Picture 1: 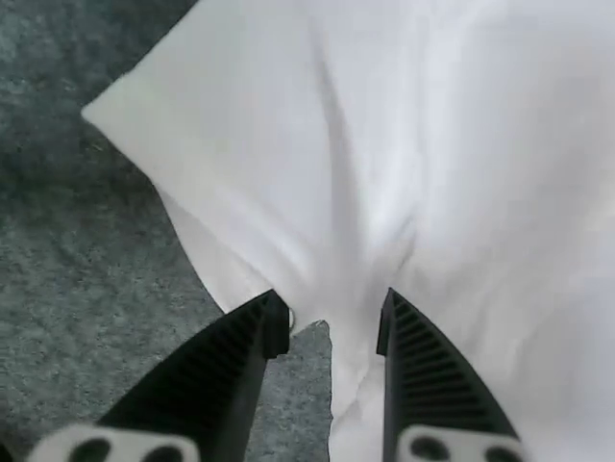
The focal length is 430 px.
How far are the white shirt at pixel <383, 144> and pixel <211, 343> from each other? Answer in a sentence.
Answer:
Pixel <211, 343> lies at a distance from the white shirt at pixel <383, 144> of about 7.5cm.
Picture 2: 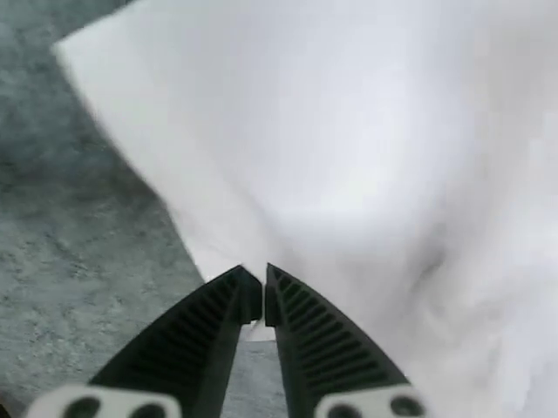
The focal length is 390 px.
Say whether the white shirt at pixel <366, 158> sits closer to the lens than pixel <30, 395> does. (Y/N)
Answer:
Y.
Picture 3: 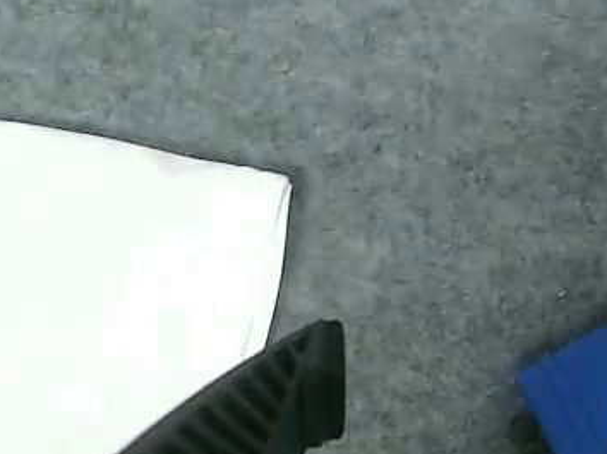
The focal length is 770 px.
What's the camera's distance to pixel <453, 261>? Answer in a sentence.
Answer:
From where the picture was taken, pixel <453, 261> is about 32.0cm away.
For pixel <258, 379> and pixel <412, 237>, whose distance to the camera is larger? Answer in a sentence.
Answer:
Between pixel <258, 379> and pixel <412, 237>, the greater distance from the camera belongs to pixel <412, 237>.
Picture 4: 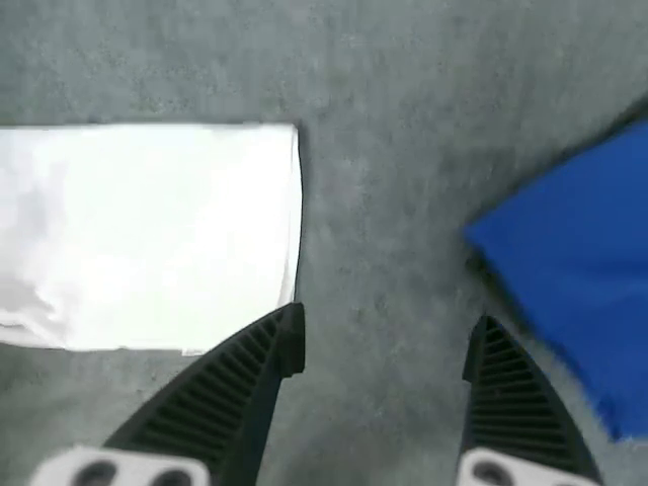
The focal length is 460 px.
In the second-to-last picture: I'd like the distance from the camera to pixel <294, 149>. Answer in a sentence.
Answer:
Pixel <294, 149> lies at roughly 32.4cm from the camera.
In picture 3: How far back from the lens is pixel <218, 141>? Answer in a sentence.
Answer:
As far as I can tell, pixel <218, 141> is 32.4cm from the camera.
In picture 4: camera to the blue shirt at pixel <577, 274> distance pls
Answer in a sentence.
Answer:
Seen from the camera, the blue shirt at pixel <577, 274> lies at a depth of 25.3cm.
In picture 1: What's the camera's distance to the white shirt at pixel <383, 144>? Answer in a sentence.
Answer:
The white shirt at pixel <383, 144> lies at roughly 13.1cm from the camera.
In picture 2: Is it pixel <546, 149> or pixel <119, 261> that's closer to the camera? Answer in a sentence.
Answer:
Between pixel <546, 149> and pixel <119, 261>, the one that comes first in depth is pixel <546, 149>.
